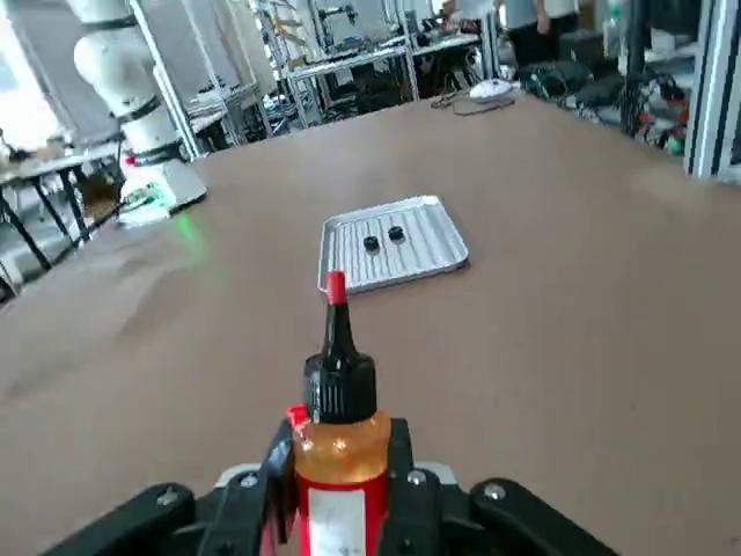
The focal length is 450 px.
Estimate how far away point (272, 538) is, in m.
0.114
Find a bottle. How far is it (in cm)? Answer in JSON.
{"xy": [340, 440], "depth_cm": 12.4}
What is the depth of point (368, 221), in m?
0.752
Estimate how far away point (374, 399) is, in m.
0.133
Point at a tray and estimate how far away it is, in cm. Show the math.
Location: (431, 249)
Edges: (319, 259), (455, 229)
Size in the image = sqrt((455 - 319)^2 + (259 - 229)^2) = 139 px
True size ≈ 20.0 cm
Depth = focal length * true size / size in the image = 450 * 20.0 / 139 = 64.7 cm
